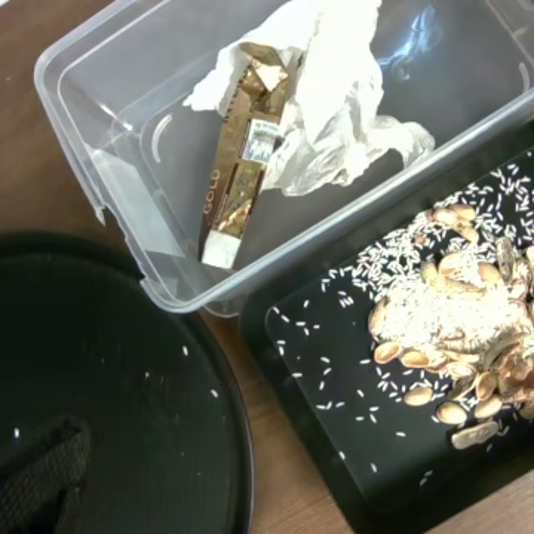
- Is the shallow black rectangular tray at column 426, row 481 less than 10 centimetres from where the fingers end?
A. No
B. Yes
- A
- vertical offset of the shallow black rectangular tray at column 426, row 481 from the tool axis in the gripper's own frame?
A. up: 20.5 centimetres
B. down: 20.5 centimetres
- B
